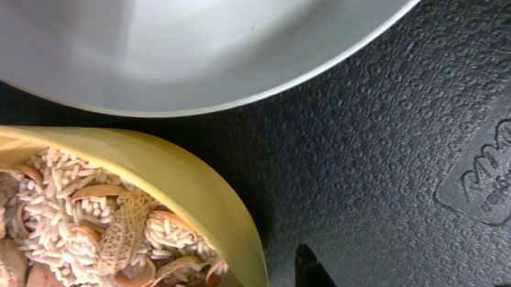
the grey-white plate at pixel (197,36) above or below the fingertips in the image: above
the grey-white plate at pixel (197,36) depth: 0.09 metres
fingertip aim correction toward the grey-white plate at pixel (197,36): 0.02 metres to the left, 0.06 metres up
